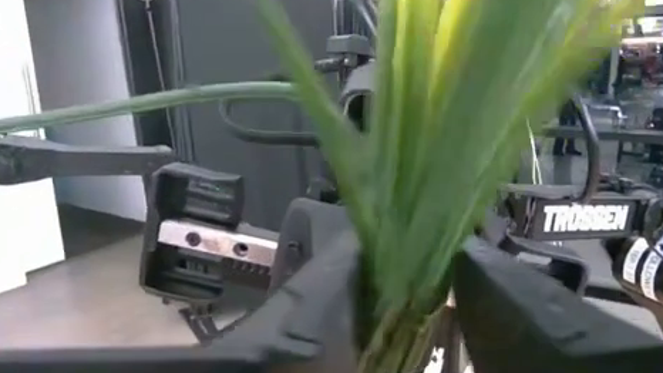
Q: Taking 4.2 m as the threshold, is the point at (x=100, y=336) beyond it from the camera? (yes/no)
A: No
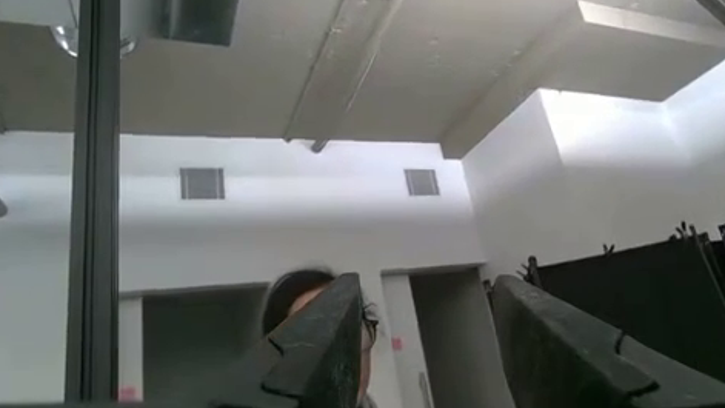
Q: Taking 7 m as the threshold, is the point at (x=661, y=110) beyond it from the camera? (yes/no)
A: No
